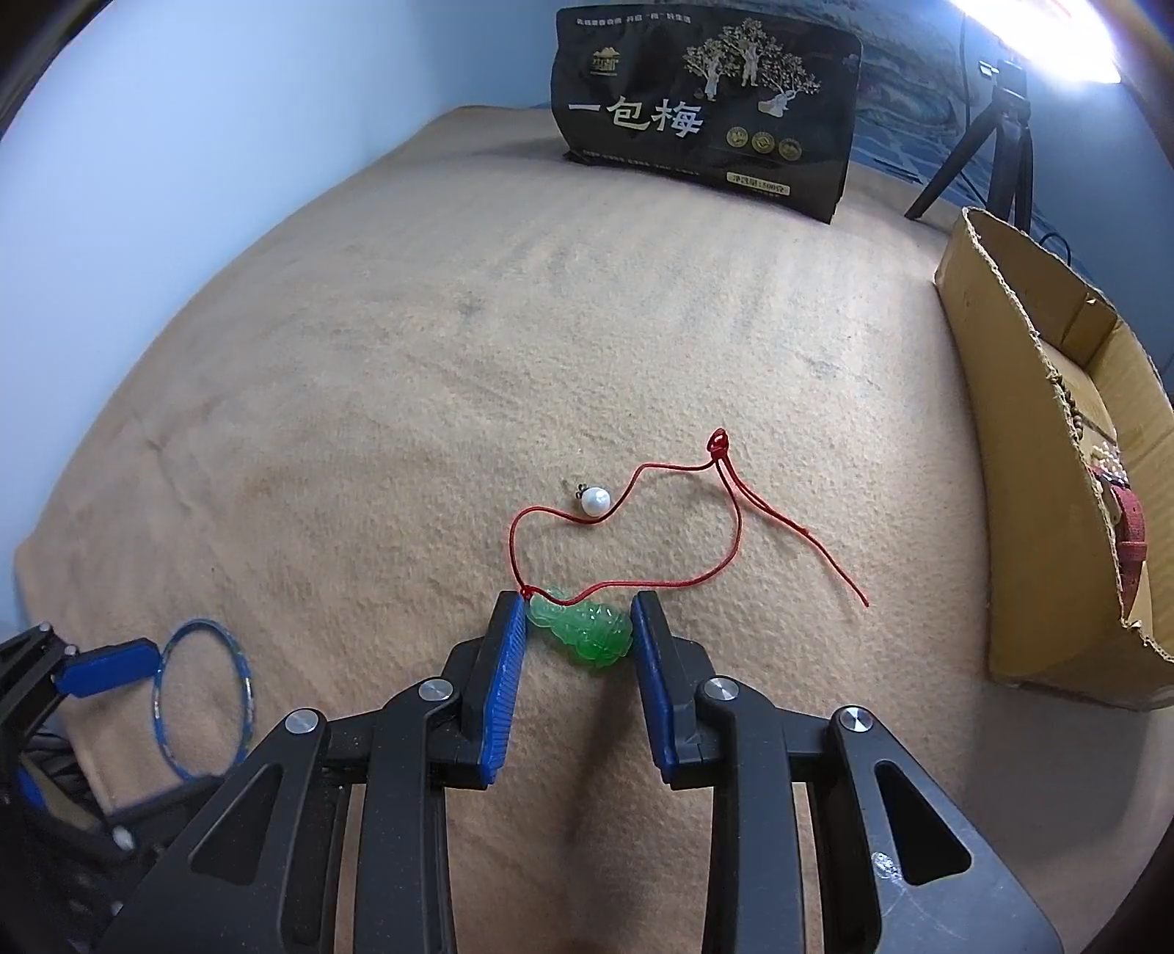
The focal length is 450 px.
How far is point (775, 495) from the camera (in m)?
0.137
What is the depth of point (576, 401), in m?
0.164
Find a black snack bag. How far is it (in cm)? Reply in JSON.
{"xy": [704, 110], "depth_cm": 22.7}
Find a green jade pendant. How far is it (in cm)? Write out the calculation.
Location: (582, 630)
Endpoints: (573, 658), (585, 600)
Apparent span = √((585 - 573)² + (658 - 600)²) = 59 px
Real span ≈ 1.7 cm
Distance from the camera = focal length · real span / apparent span = 450 · 1.7 / 59 = 13.0 cm
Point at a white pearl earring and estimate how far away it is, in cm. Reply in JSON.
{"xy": [593, 501], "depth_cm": 13.6}
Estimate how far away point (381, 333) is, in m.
0.200
